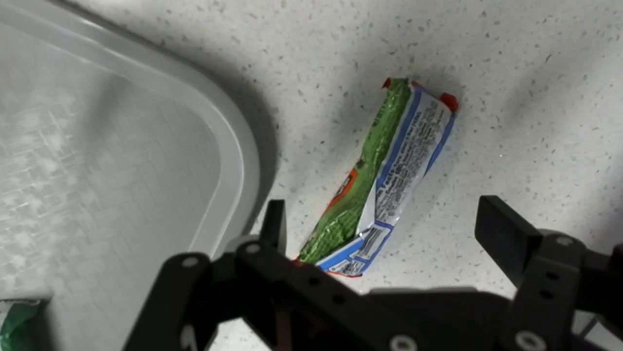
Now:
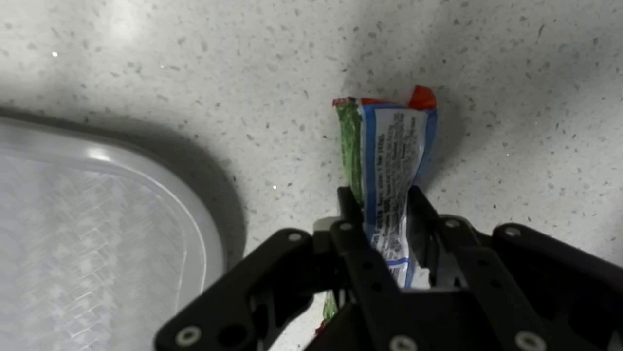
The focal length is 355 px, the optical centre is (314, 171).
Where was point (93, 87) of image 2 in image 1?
[177, 15]
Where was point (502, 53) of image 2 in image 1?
[515, 70]
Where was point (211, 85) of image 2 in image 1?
[280, 39]
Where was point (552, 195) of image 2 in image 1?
[527, 197]
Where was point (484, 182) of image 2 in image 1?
[478, 174]
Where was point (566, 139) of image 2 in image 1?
[547, 152]
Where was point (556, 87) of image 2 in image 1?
[548, 108]
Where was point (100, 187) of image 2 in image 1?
[159, 107]
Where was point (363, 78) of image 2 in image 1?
[405, 63]
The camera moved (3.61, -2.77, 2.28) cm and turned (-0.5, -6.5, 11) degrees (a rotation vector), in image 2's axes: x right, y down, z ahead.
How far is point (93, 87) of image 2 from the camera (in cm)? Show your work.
Match in image 1: (177, 15)
Lens distortion: small
Without the rotation = (177, 15) rotated by (0.5, 6.5, -11) degrees = (195, 42)
Parallax in x = 195 - 93 = 102 px
Pixels from centre = 195 - 314 = -119 px
Depth = (focal length · move right - pixels from centre · move ahead) / parallax = (355 · 3.61 - (-119) · 2.28) / 102 = (1281.55 - (-271.32)) / 102 = 1552.87 / 102 = 15.2 cm
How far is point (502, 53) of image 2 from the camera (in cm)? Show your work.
Match in image 1: (515, 70)
Lens distortion: small
Without the rotation = (515, 70) rotated by (0.5, 6.5, -11) degrees = (547, 16)
Parallax in x = 547 - 502 = 45 px
Pixels from centre = 547 - 314 = 233 px
Depth = (focal length · move right - pixels from centre · move ahead) / parallax = (355 · 3.61 - 233 · 2.28) / 45 = (1281.55 - 531.24) / 45 = 750.31 / 45 = 16.7 cm
